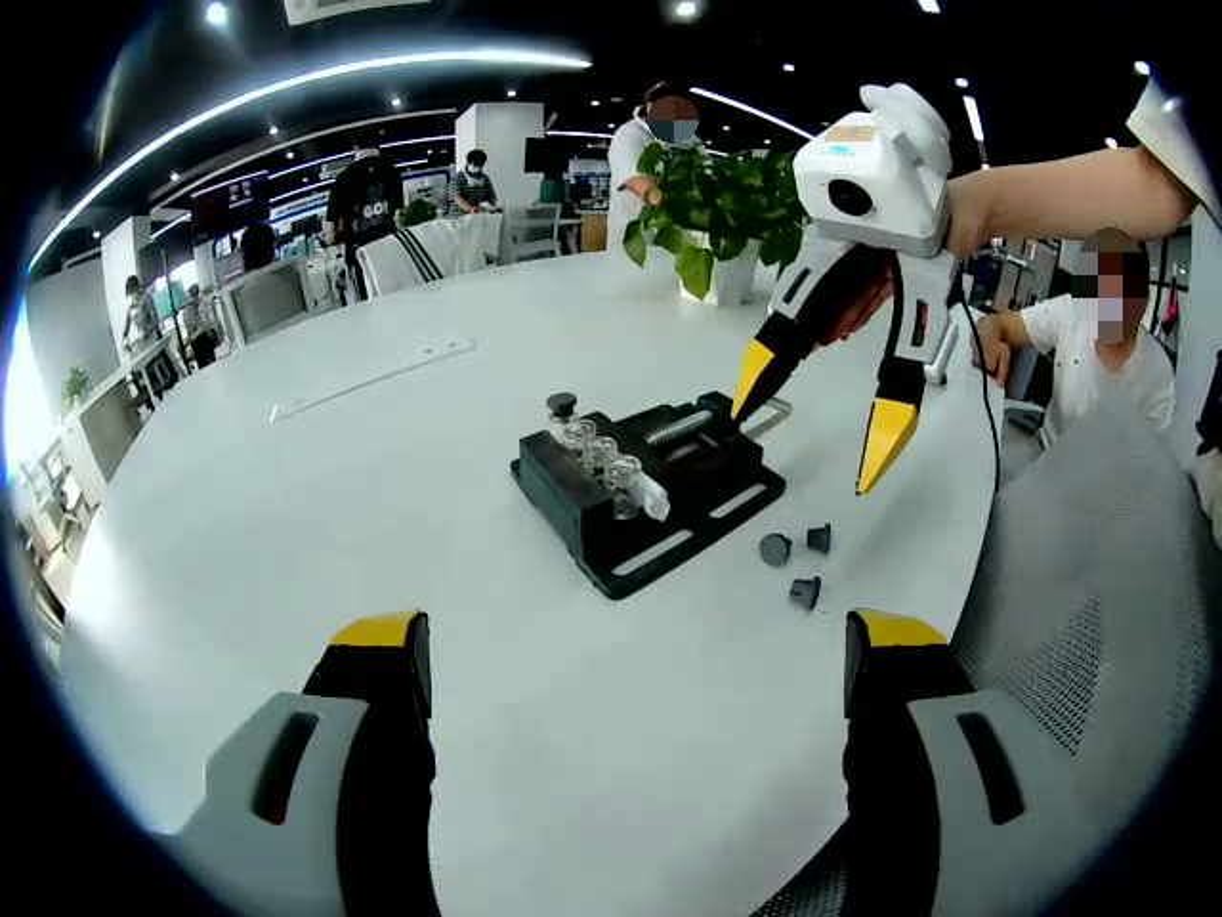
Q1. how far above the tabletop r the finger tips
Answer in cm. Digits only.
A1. 6.7

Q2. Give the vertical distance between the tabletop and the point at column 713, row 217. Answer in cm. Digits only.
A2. 16.1

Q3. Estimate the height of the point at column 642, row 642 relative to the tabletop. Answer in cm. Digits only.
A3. 0.0

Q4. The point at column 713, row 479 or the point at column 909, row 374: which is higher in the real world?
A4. point at column 909, row 374

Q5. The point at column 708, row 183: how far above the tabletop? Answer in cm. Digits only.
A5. 21.8

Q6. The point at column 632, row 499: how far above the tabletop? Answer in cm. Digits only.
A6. 3.5

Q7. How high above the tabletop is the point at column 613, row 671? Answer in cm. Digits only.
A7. 0.0

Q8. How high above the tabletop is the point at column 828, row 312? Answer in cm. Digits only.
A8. 12.8

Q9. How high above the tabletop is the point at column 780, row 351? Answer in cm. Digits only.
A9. 10.5

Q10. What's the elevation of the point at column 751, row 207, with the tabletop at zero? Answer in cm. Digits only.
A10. 18.4

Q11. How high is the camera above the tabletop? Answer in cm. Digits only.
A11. 18.1

